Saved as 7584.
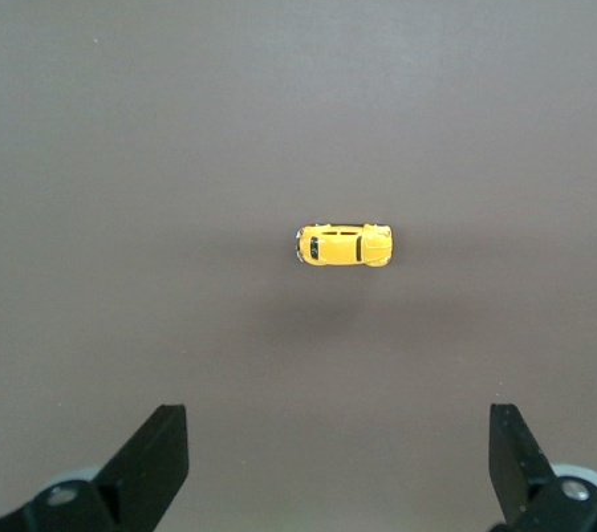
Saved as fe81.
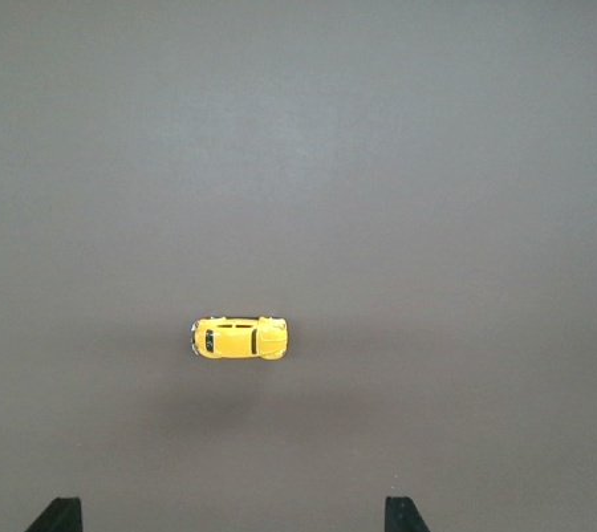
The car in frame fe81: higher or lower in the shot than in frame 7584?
Lower.
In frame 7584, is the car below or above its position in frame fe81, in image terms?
Above.
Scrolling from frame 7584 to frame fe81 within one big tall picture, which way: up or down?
Up.
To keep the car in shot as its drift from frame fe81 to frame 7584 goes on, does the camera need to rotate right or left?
Right.
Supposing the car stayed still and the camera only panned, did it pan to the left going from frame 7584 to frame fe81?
No.
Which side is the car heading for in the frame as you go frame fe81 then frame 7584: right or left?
Right.
